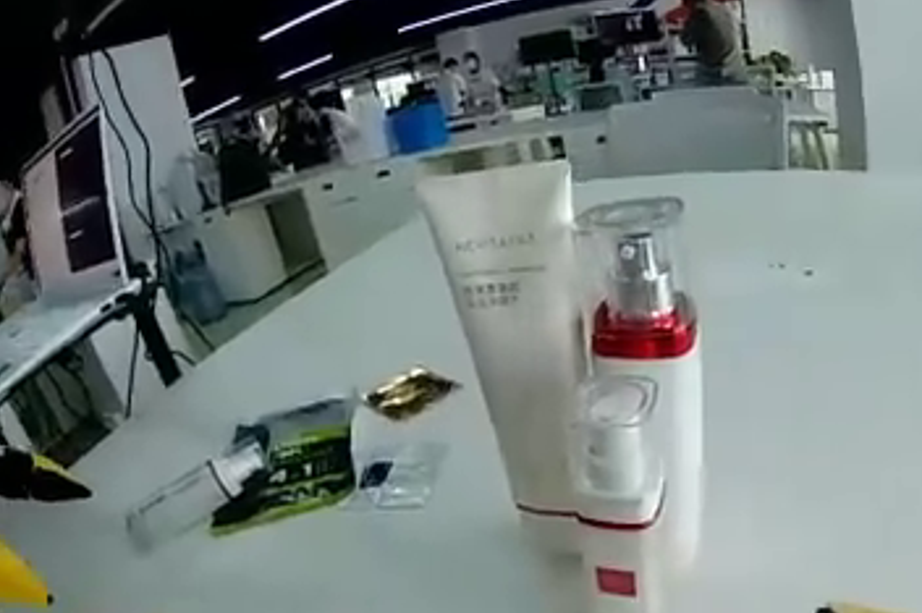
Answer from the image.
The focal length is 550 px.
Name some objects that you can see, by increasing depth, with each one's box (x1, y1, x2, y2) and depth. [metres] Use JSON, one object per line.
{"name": "red and white bottle", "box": [576, 196, 705, 571], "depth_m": 0.186}
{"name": "white squeeze tube", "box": [416, 160, 584, 553], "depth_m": 0.198}
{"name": "clear plastic bottle", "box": [126, 440, 265, 550], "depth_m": 0.343}
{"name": "clear plastic wrapper", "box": [348, 440, 448, 511], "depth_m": 0.357}
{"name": "green and black packet", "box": [210, 396, 356, 534], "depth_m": 0.407}
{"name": "gold foil packet", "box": [364, 367, 458, 422], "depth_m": 0.451}
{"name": "computer monitor", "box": [21, 110, 128, 299], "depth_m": 0.576}
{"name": "blue box", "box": [388, 102, 448, 155], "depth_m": 2.704}
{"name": "computer monitor", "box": [595, 8, 663, 47], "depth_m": 4.023}
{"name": "computer monitor", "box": [516, 29, 576, 68], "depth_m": 4.470}

